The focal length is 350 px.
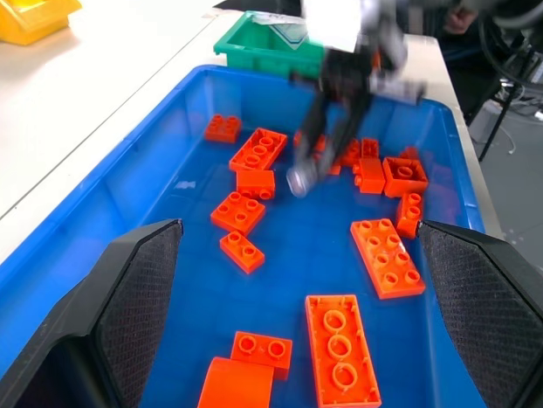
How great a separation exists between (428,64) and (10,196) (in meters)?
0.53

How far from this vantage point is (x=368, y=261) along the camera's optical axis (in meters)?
0.23

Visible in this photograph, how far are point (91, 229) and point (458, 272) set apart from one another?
19.0cm

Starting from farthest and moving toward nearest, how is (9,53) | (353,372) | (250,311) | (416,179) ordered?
(9,53) > (416,179) > (250,311) > (353,372)

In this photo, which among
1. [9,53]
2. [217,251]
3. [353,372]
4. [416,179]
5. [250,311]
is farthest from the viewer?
[9,53]

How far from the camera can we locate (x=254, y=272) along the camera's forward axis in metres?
0.23

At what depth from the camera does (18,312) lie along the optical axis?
0.519 feet

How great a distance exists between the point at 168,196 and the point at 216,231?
54 mm

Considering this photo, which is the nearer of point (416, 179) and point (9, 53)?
point (416, 179)

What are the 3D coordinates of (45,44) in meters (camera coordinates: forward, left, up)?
(0.475, 0.316, 0.225)

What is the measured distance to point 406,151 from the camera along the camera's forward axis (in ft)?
1.00

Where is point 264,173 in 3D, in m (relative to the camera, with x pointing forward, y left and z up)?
(0.270, 0.005, 0.024)

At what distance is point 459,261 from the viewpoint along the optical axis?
0.08 metres

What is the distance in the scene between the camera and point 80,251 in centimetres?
19.2

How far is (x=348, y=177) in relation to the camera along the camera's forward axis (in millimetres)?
292

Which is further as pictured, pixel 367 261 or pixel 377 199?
pixel 377 199

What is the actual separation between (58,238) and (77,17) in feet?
1.75

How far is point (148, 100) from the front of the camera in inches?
14.72

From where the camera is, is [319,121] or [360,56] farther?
[319,121]

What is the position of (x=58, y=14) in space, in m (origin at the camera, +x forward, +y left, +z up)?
(0.489, 0.306, 0.274)

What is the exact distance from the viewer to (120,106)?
365mm

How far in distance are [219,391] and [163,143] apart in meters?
0.18
